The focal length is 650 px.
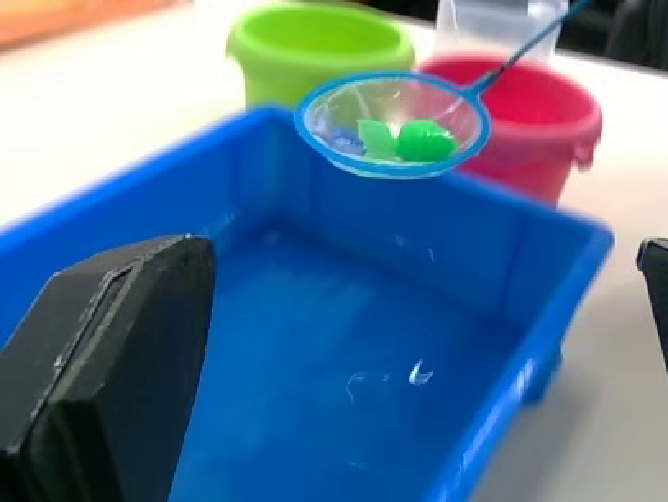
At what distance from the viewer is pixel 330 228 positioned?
1.127ft

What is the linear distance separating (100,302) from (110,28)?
0.671 m

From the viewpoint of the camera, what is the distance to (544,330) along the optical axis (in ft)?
0.704

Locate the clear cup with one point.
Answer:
[501, 13]

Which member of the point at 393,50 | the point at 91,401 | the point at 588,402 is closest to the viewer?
the point at 91,401

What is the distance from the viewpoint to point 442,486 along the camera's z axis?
167mm

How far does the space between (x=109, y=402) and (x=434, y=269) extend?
26.2 centimetres

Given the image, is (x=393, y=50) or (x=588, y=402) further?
(x=393, y=50)

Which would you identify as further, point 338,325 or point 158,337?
point 338,325

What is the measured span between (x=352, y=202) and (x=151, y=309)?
26.0 cm

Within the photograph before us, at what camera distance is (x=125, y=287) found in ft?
0.232

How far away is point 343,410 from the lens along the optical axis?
26.4 centimetres

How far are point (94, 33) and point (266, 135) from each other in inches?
15.80

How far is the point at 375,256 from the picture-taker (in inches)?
13.09

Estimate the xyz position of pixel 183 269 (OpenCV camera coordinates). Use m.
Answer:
(-0.019, 0.002, 0.083)

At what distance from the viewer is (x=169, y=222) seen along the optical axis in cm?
30.5

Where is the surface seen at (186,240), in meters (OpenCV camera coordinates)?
(-0.019, -0.001, 0.088)

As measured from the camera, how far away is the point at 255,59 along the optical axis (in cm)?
37.2
